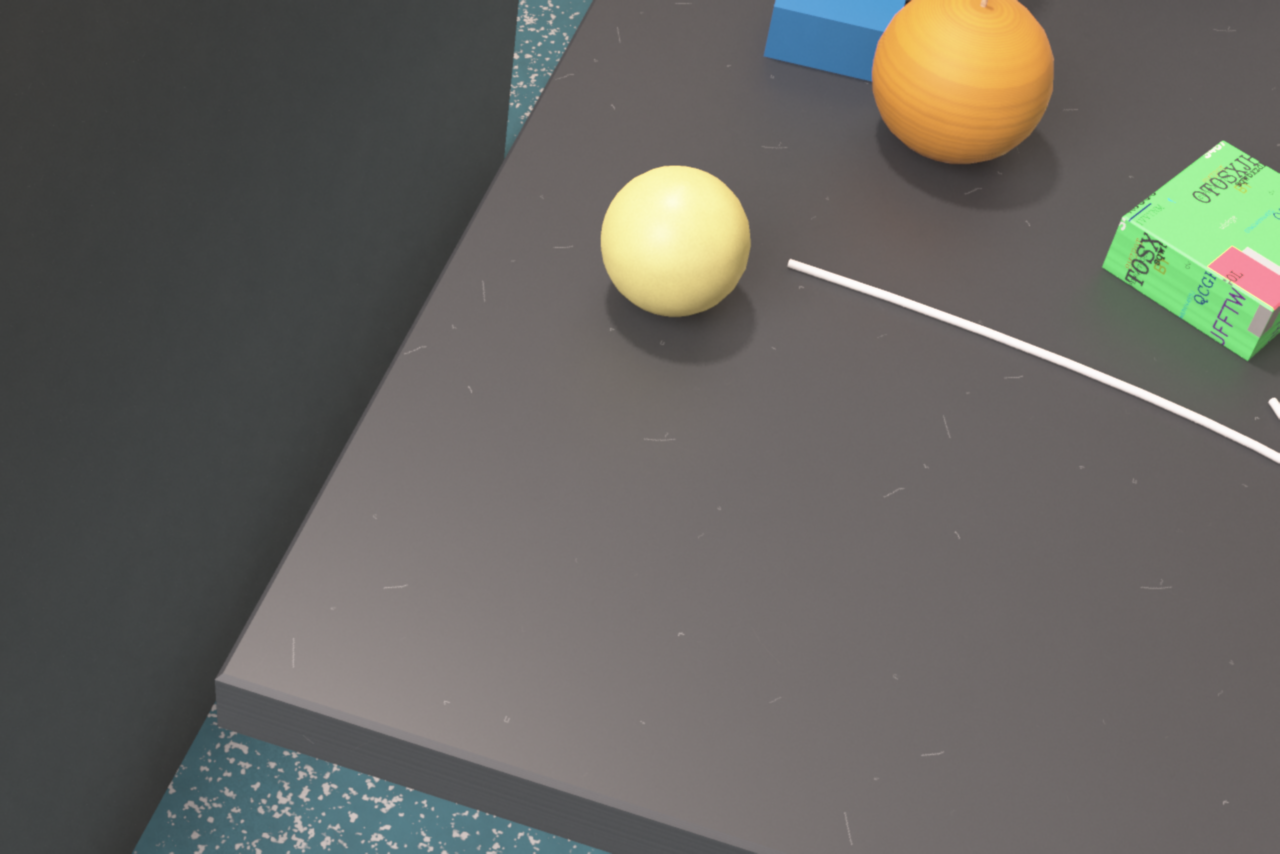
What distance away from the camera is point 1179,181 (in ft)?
2.594

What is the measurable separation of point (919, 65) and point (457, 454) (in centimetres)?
26.0

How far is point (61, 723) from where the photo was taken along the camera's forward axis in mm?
1131

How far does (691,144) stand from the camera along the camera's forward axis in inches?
32.01

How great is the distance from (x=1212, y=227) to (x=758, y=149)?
19.0 centimetres

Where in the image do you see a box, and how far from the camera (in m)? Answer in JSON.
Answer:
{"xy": [1209, 249], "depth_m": 0.763}

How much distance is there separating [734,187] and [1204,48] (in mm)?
270

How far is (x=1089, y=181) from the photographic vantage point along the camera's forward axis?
32.69 inches

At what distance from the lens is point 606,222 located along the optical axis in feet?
2.353

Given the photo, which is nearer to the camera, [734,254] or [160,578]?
[734,254]

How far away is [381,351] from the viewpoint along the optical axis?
63.69 inches

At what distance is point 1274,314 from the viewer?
74.8 centimetres

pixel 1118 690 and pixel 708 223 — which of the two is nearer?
pixel 1118 690

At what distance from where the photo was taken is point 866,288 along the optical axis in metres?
0.760

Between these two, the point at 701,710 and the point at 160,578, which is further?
the point at 160,578

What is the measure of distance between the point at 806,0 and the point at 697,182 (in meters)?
0.182

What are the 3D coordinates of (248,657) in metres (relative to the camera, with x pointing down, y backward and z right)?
(0.073, -0.607, -0.124)

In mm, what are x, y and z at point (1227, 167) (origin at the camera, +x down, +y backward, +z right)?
(-109, -801, 246)
